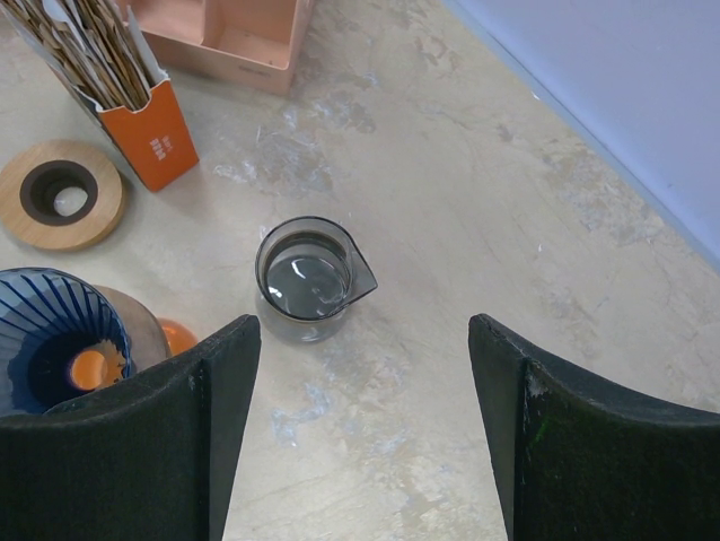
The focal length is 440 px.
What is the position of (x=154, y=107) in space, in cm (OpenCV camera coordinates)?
(-14.9, -11.7, 32.1)

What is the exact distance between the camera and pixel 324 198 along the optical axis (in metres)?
0.448

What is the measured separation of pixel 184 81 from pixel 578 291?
46.6cm

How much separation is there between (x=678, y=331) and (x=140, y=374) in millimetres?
556

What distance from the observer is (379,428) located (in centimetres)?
40.7

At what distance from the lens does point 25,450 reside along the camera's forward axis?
4.9cm

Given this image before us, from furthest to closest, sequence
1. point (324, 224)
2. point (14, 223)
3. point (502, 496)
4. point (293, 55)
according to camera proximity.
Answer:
point (293, 55)
point (14, 223)
point (324, 224)
point (502, 496)

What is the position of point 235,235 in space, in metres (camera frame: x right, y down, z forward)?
(-0.119, -0.033, 0.426)

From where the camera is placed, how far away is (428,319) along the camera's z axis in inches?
17.22

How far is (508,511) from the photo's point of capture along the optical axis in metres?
0.109

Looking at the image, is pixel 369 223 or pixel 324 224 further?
pixel 369 223

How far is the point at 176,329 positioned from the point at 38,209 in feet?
0.508

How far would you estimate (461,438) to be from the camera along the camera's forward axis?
1.367 ft

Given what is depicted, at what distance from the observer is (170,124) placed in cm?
35.1

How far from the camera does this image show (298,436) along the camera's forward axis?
0.395m

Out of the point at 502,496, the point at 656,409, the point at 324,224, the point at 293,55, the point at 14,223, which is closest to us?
the point at 656,409

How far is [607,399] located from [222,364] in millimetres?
86

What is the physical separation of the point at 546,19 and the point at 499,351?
0.505m

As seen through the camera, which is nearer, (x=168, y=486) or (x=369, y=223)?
(x=168, y=486)

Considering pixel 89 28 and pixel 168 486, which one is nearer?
pixel 168 486

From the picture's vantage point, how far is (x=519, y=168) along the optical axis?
49.1 cm

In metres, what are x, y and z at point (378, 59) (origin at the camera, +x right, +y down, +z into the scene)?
(0.021, -0.235, 0.494)

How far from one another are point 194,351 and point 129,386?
22 mm
